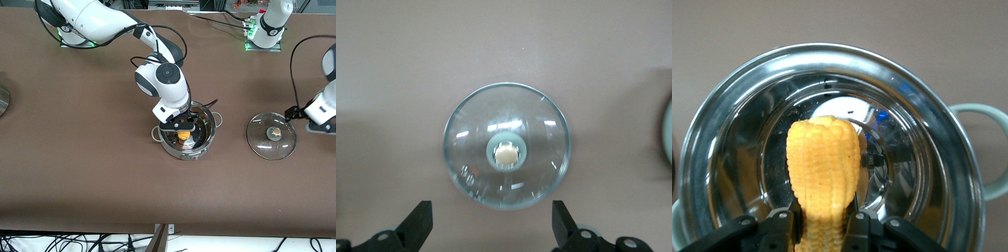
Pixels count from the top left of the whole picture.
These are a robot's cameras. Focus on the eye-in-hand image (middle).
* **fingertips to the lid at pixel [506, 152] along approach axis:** 6.7 in
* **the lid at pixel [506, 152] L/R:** right
